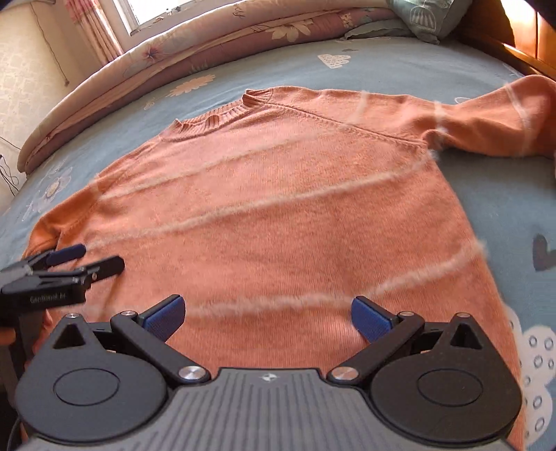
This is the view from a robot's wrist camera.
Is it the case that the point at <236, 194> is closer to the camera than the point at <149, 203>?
yep
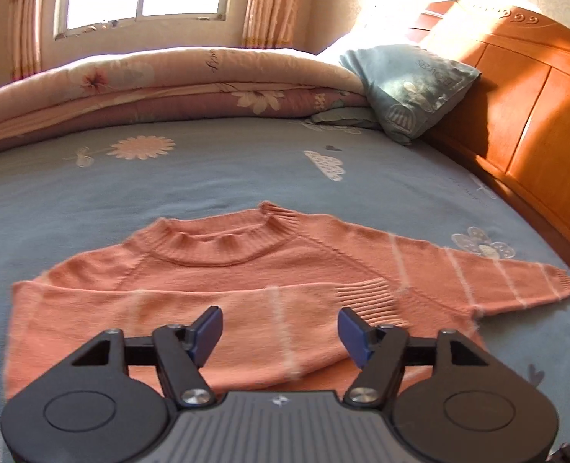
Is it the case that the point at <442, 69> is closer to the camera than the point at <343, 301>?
nope
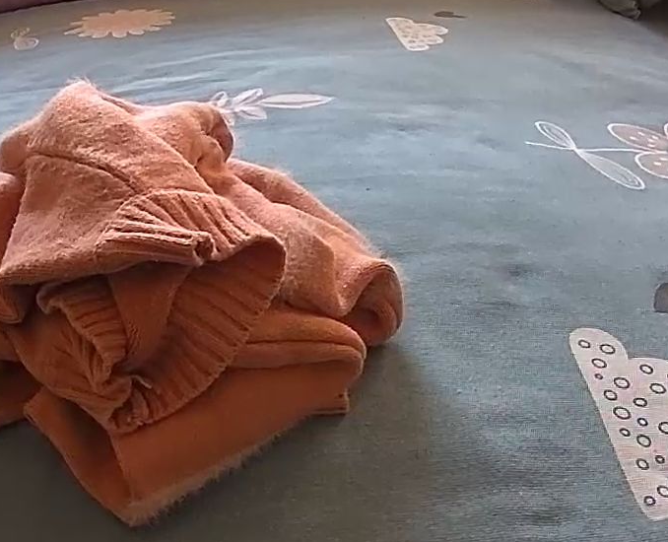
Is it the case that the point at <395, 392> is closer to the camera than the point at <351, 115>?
yep
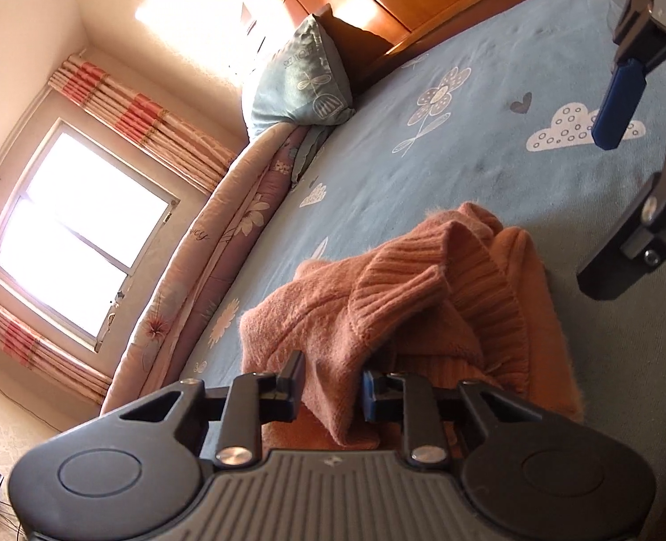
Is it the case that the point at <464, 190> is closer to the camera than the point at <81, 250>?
yep
